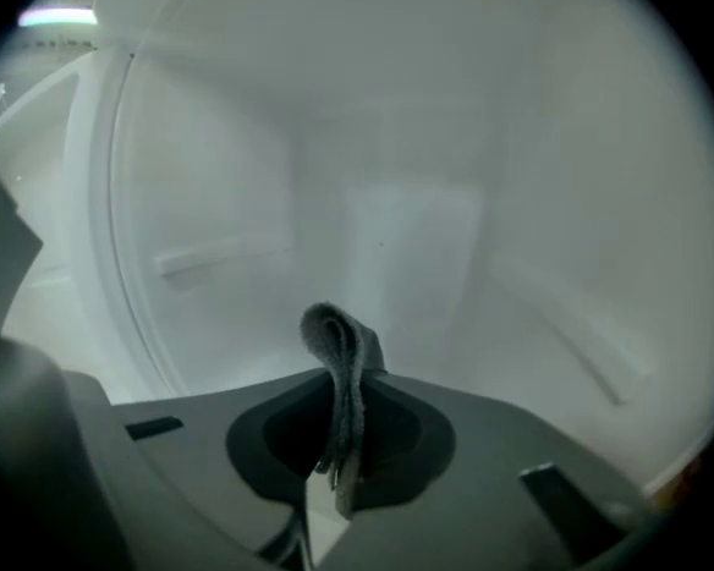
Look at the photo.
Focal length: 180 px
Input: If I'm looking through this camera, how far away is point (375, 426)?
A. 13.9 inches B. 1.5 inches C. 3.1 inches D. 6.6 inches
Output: C
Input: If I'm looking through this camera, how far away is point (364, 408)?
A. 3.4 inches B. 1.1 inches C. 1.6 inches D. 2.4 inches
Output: A
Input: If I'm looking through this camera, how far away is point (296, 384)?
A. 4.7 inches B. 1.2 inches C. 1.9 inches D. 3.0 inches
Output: D
